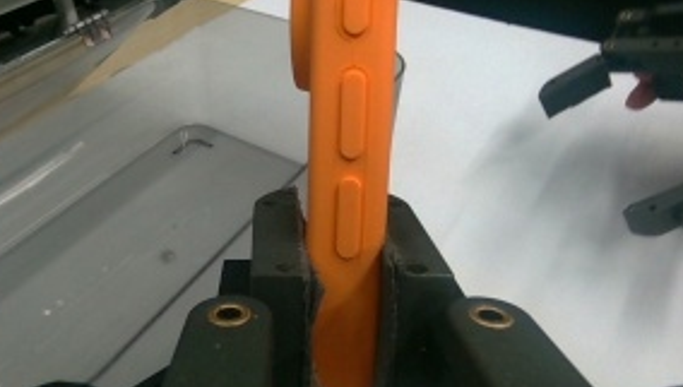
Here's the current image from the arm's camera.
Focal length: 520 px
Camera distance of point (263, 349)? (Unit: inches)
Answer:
2.5
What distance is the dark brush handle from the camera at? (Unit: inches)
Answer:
not in this picture
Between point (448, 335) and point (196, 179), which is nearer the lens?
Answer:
point (448, 335)
